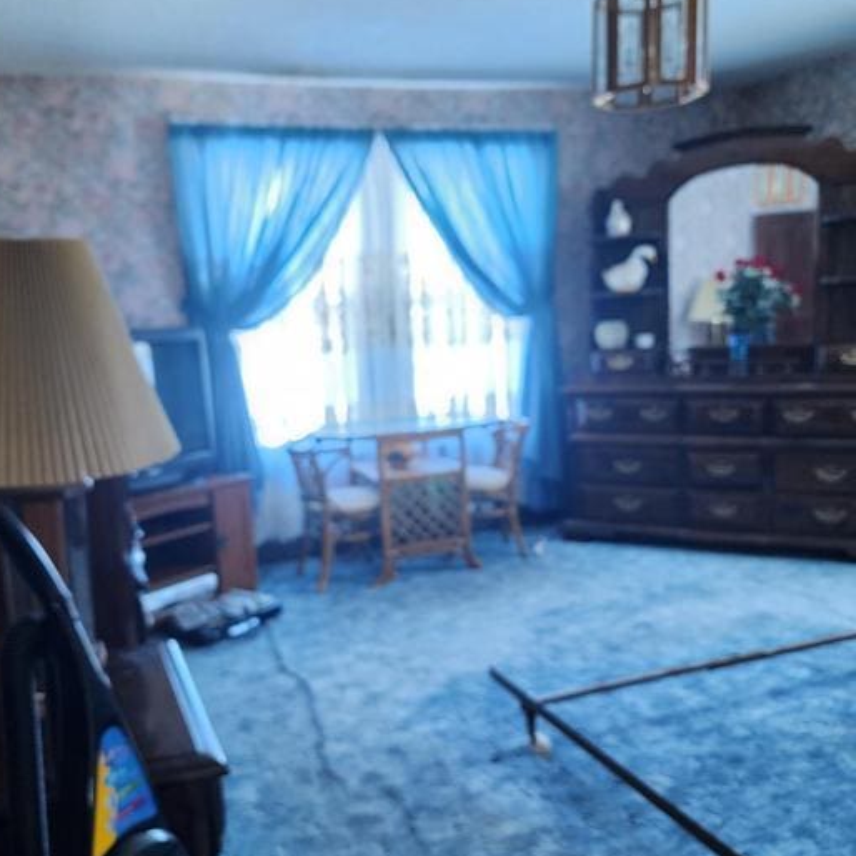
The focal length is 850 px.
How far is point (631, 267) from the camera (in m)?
4.594
